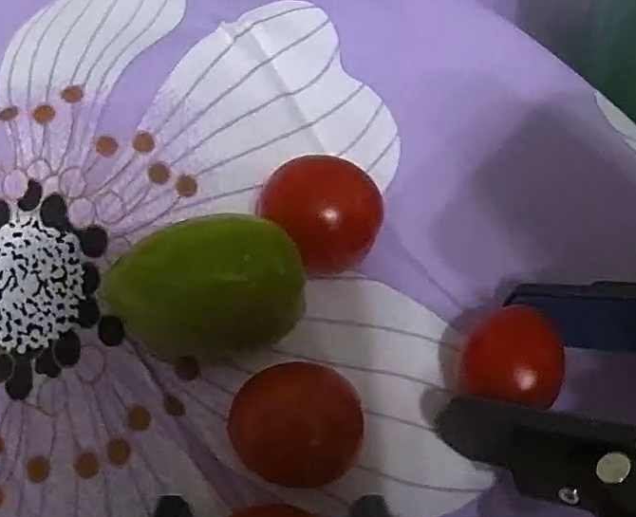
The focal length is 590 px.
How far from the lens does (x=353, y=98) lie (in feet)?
0.590

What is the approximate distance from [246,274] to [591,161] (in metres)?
0.121

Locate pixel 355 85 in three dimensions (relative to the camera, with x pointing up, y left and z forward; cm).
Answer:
(5.5, -1.2, 18.1)

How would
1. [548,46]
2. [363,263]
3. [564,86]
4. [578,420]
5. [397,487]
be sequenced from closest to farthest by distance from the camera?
[578,420] → [397,487] → [363,263] → [564,86] → [548,46]

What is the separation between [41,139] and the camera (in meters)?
0.139

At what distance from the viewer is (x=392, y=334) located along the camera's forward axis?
0.153 meters

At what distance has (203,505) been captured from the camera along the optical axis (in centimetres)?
12.0

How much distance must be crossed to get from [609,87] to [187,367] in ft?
0.608

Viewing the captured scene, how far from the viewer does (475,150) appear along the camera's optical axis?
179 millimetres

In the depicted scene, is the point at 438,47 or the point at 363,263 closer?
the point at 363,263

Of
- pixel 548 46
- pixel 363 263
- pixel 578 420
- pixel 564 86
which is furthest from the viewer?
pixel 548 46

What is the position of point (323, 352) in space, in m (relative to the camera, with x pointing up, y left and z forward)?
(-0.024, -0.001, 0.147)

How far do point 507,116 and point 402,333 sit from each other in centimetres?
8.4

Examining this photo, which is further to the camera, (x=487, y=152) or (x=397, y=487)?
(x=487, y=152)

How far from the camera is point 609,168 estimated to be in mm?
173

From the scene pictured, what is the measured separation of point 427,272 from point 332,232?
35 millimetres

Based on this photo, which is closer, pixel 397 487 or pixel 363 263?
pixel 397 487

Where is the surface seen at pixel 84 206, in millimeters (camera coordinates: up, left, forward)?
(15, 59, 142)

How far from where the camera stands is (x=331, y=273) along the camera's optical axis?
0.504 feet

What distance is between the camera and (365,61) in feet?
0.603

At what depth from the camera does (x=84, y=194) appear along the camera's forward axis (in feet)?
0.468

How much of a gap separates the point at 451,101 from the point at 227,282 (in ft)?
0.342

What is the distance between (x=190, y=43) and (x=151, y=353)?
0.092 m
